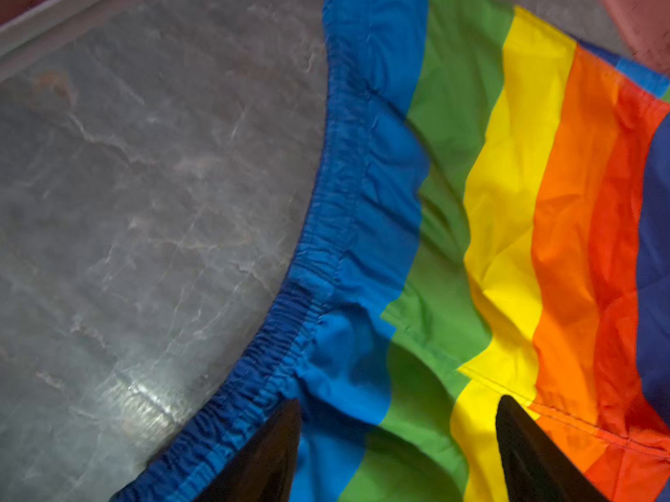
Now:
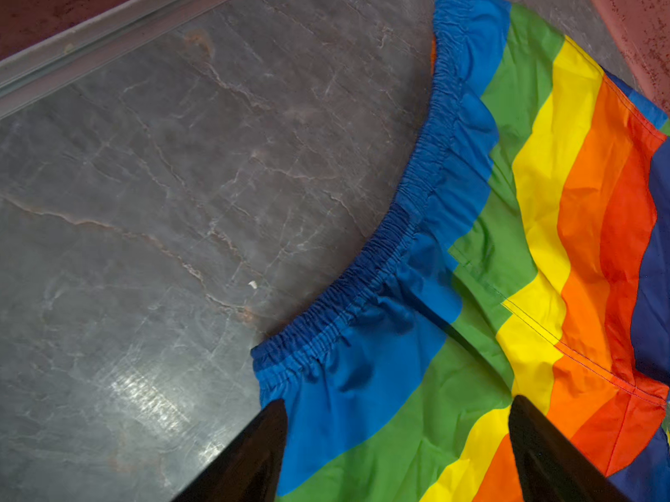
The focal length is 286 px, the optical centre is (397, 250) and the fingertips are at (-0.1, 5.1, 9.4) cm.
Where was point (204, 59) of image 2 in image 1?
[61, 107]
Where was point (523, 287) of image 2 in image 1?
[479, 353]
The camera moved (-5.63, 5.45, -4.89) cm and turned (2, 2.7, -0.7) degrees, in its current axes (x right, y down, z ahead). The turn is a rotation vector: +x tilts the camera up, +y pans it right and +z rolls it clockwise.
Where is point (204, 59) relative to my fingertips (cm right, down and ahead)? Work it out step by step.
Same point in image 1: (61, 107)
Lens distortion: small
Corrected for the turn = (61, 107) rotated by (-2, -2.7, 0.7) degrees = (35, 107)
Parallax in x = 35 - 204 = -169 px
Pixels from centre = 35 - 397 = -362 px
Depth = (focal length × move right - pixels from centre × move ahead) / parallax = (286 × (-5.63) - (-362) × (-4.89)) / (-169) = (-1610.18 - 1770.18) / (-169) = -3380.36 / (-169) = 20.0 cm
Right of the camera ≈ -13.6 cm
Down from the camera ≈ -12.5 cm
Offset = (right, down, depth) - fingertips = (-13.6, -12.5, 20.0) - (-0.1, 5.1, 9.4) = (-13.5, -17.6, 10.6) cm
If I closed now, would that point be between the fingertips? no
